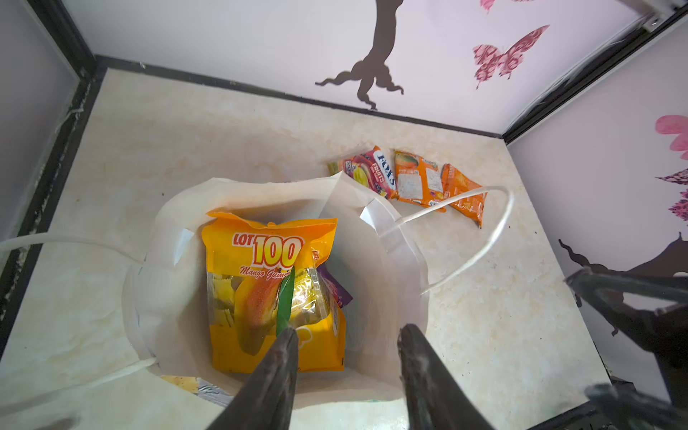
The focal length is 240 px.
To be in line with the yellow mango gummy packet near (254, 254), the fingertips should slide 3.3 inches to the left.
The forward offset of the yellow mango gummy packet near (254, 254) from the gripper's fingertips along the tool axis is 4.7 inches.
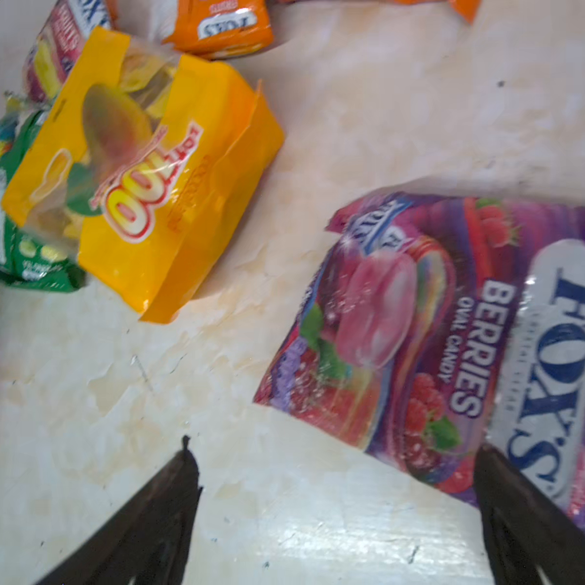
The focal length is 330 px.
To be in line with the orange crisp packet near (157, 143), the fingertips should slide 3.7 inches to the left.
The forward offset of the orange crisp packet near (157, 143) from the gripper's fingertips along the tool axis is 5.1 inches.
